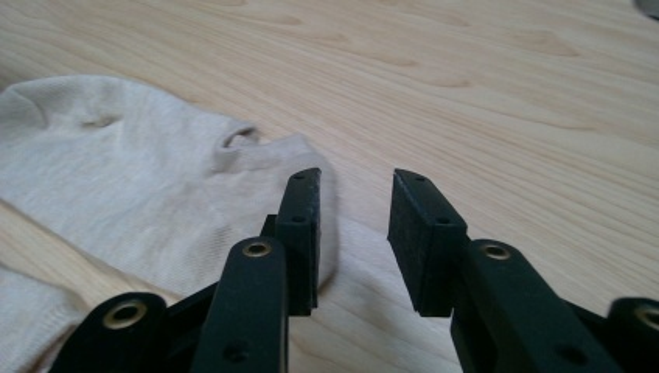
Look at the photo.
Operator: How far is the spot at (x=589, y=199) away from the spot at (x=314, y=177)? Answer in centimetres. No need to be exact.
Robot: The distance is about 13 centimetres.
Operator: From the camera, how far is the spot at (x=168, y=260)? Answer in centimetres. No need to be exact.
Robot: The spot at (x=168, y=260) sits about 13 centimetres away.
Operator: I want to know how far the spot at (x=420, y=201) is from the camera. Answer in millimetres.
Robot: That's 82 millimetres.
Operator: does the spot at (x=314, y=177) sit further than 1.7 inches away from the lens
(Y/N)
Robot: Y.
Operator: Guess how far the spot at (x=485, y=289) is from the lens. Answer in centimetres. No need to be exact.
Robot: Maybe 6 centimetres.
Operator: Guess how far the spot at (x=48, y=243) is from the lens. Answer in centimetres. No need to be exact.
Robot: The spot at (x=48, y=243) sits about 14 centimetres away.
